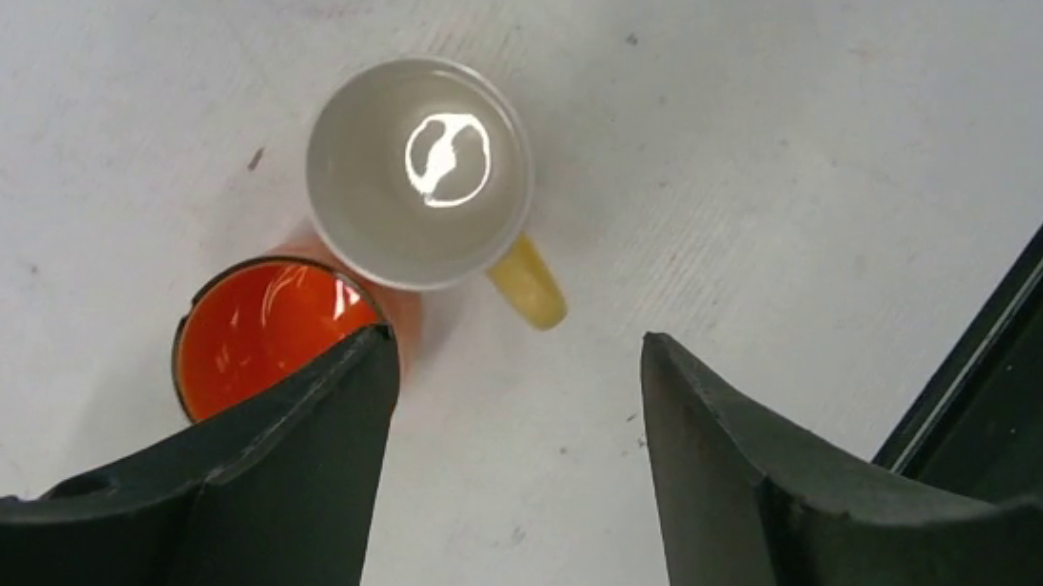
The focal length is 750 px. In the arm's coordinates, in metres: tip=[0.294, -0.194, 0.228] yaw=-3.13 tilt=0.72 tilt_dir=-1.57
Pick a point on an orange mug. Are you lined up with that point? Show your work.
Orange mug: at (282, 307)
Going straight down, the gripper lands at: (524, 249)
Gap right in the image ~ -0.114 m
Gap up in the image ~ -0.041 m
Image right, in the arm's axes = (cos(yaw), sin(yaw)) = (cos(-3.13), sin(-3.13)) = (-1.000, -0.012)
Image up, in the arm's axes = (-sin(yaw), cos(yaw)) = (0.012, -1.000)
Move = gap right * image right + gap up * image up = -0.114 * (-1.000, -0.012) + (-0.041) * (0.012, -1.000) = (0.114, 0.042) m
New position = tip + move = (0.294, -0.194) + (0.114, 0.042) = (0.408, -0.152) m
Distance to move = sqrt(0.114**2 + 0.042**2) = 0.121 m
Lined up (within 0.02 m)? 0.121 >= 0.02, so no
